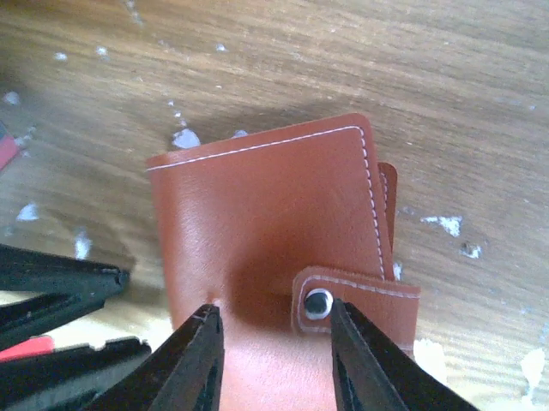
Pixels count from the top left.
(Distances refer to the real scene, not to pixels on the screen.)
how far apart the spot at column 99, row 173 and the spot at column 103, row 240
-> 1.0 in.
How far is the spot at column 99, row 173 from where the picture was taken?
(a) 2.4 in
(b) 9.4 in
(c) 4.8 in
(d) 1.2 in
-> c
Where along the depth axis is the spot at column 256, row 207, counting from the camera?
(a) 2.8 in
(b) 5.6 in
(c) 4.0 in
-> c
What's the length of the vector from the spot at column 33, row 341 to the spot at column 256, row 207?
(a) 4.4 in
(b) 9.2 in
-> a
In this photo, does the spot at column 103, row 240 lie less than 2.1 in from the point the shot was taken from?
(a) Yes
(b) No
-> b
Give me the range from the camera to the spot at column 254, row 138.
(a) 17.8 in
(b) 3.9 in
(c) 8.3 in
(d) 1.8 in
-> b
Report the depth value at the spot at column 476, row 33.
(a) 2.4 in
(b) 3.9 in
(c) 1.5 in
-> b
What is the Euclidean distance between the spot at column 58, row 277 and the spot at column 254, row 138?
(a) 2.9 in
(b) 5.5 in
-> a
